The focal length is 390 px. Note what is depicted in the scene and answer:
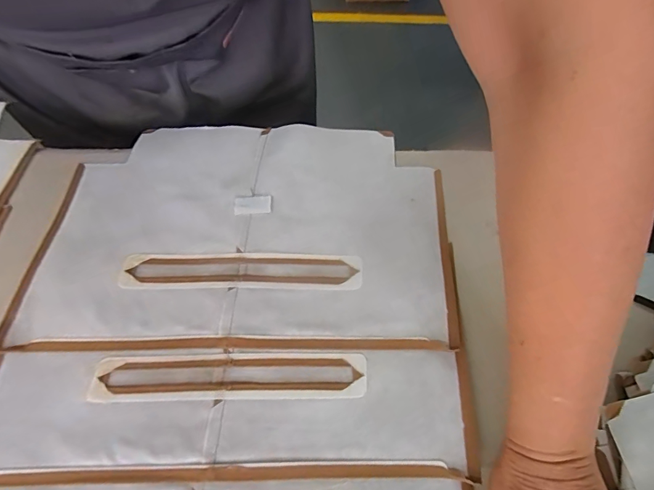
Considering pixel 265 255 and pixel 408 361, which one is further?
pixel 265 255

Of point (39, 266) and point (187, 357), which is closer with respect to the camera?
point (187, 357)

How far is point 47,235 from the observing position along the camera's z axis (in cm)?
37.4

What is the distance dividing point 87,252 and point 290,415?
22.6 centimetres

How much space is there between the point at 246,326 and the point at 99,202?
0.195 metres

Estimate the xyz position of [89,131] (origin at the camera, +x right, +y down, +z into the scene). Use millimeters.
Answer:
(-274, -133, 494)

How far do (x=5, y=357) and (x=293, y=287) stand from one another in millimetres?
215

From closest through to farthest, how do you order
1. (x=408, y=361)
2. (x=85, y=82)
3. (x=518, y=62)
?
1. (x=518, y=62)
2. (x=408, y=361)
3. (x=85, y=82)

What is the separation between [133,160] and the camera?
414 mm

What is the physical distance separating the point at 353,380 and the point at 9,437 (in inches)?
9.36

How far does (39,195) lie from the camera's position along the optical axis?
1.307 feet

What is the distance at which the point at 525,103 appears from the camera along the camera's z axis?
145mm

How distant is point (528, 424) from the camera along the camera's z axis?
218 mm

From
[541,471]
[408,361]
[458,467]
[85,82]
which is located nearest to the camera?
[541,471]

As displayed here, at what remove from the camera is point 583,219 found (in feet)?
0.488

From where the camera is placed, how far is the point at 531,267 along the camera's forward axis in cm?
17.4

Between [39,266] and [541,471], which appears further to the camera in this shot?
[39,266]

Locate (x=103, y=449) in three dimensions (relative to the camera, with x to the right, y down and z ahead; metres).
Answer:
(-0.149, 0.139, 0.287)

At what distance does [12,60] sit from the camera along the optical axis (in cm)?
43.8

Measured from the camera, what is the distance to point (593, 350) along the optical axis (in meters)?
0.178

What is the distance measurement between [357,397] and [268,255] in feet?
0.458

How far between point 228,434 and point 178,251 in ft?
0.524

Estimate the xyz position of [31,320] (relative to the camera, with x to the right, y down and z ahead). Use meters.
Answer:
(-0.227, 0.059, 0.336)
